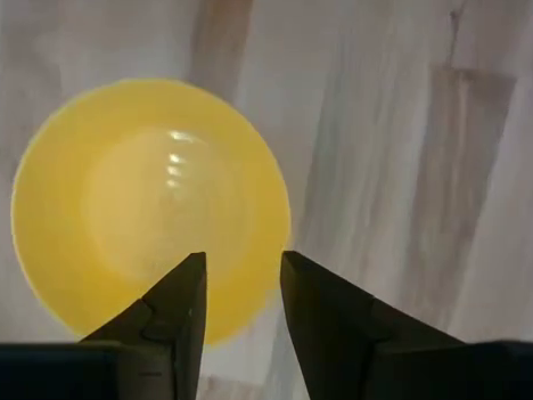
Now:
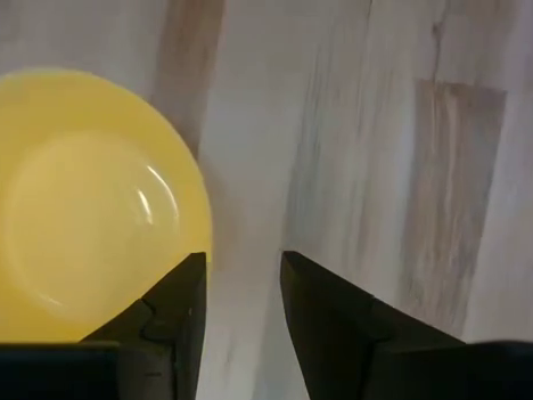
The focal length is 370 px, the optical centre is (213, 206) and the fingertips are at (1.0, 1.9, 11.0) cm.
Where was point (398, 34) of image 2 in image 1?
[418, 22]
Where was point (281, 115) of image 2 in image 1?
[306, 101]
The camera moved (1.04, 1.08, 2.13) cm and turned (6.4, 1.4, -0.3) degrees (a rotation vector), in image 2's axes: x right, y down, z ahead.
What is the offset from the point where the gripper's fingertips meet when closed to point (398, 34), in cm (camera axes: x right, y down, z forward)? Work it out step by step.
Match in image 1: (418, 22)
Lens distortion: small
Without the rotation = (418, 22) rotated by (-6.4, -1.4, 0.3) degrees = (398, 74)
Shift in y = 74 - 34 = 40 px
Pixels from centre = 74 - 206 = -132 px
Depth = (focal length * move down - pixels from centre * move ahead) / shift = (370 * 1.08 - (-132) * 2.13) / 40 = (399.6 - (-281.16)) / 40 = 680.76 / 40 = 17.0 cm
Right of the camera = (x - centre x) * depth / focal length = (398 - 213) * 17.0 / 370 = 8.5 cm
Down from the camera = (y - centre y) * depth / focal length = (34 - 206) * 17.0 / 370 = -7.9 cm
From the fingertips = (right, down, depth) - fingertips = (8.5, -7.9, 17.0) - (1.0, 1.9, 11.0) = (7.5, -9.8, 6.0) cm
Would the fingertips close on that exact spot? no
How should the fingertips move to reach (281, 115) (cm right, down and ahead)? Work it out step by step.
Match in image 1: (306, 101)
Lens distortion: small
Without the rotation = (306, 101) rotated by (-6.4, -1.4, 0.3) degrees = (295, 145)
Shift in y = 145 - 115 = 30 px
Pixels from centre = 145 - 206 = -61 px
Depth = (focal length * move down - pixels from centre * move ahead) / shift = (370 * 1.08 - (-61) * 2.13) / 30 = (399.6 - (-129.93)) / 30 = 529.53 / 30 = 17.7 cm
Right of the camera = (x - centre x) * depth / focal length = (281 - 213) * 17.7 / 370 = 3.3 cm
Down from the camera = (y - centre y) * depth / focal length = (115 - 206) * 17.7 / 370 = -4.4 cm
From the fingertips = (right, down, depth) - fingertips = (3.3, -4.4, 17.7) - (1.0, 1.9, 11.0) = (2.3, -6.3, 6.7) cm
Would the fingertips close on that exact spot? no
